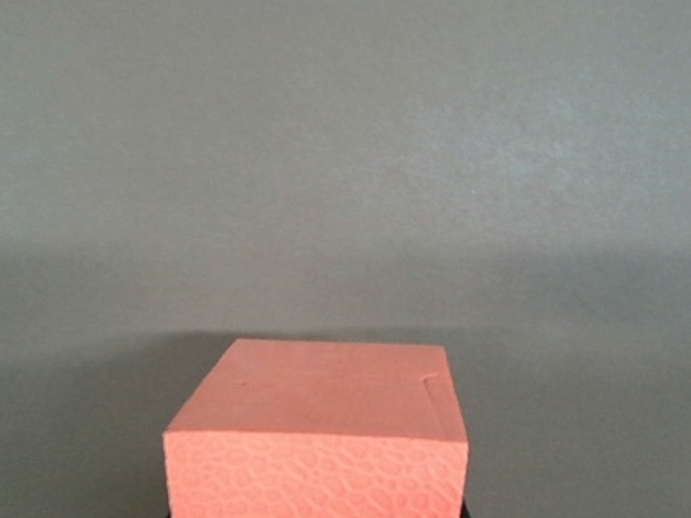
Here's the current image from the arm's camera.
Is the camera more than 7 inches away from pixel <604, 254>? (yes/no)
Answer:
Yes
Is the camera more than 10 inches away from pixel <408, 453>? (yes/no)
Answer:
No
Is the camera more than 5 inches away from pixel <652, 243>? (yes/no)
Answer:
Yes
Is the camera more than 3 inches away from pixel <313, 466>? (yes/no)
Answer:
Yes
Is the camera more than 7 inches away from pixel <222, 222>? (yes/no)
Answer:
Yes
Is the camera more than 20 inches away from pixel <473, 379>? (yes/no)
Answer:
No
